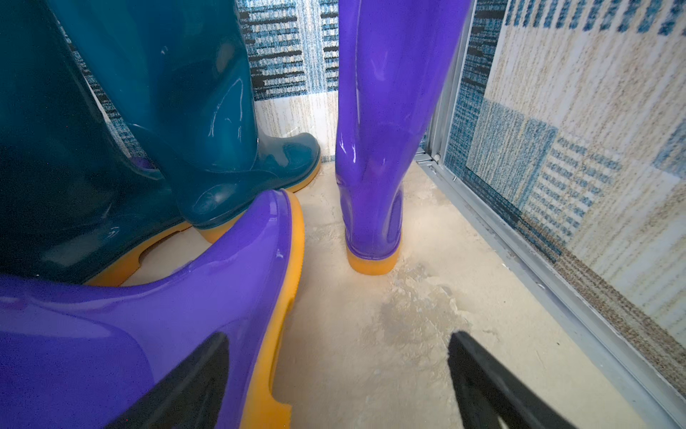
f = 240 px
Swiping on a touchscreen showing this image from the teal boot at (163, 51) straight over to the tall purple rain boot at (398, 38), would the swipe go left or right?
Right
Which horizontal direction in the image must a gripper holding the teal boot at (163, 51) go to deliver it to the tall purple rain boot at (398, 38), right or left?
Right
